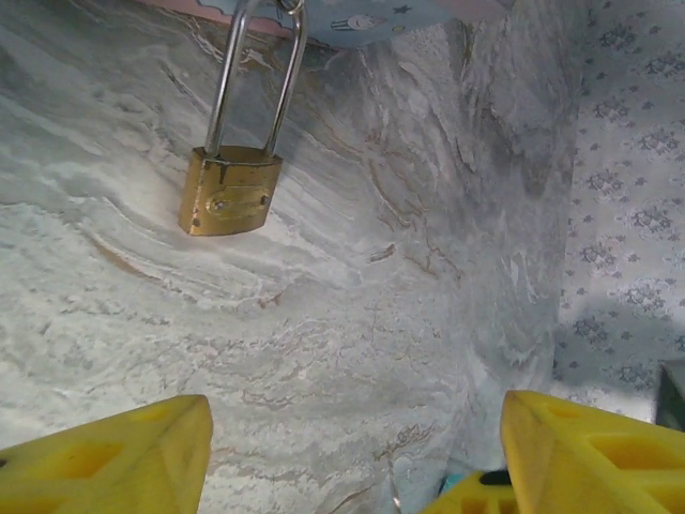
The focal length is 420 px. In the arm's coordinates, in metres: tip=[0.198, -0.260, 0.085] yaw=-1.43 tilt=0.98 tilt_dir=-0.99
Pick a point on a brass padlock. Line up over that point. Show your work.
Brass padlock: at (230, 192)
Going straight down, the gripper lands at: (175, 354)
Gap right in the image ≈ 0.008 m
Gap up in the image ≈ 0.051 m
Image right, in the arm's axes = (cos(yaw), sin(yaw)) = (cos(-1.43), sin(-1.43)) = (0.140, -0.990)
Image up, in the arm's axes = (-sin(yaw), cos(yaw)) = (0.990, 0.140)
Move = gap right * image right + gap up * image up = 0.008 * (0.140, -0.990) + 0.051 * (0.990, 0.140) = (0.052, -0.001) m
New position = tip + move = (0.198, -0.260) + (0.052, -0.001) = (0.250, -0.261) m
Length of the move = sqrt(0.052^2 + (-0.001)^2) = 0.052 m
Lined up before moving (within 0.02 m)? 0.052 >= 0.02, so no
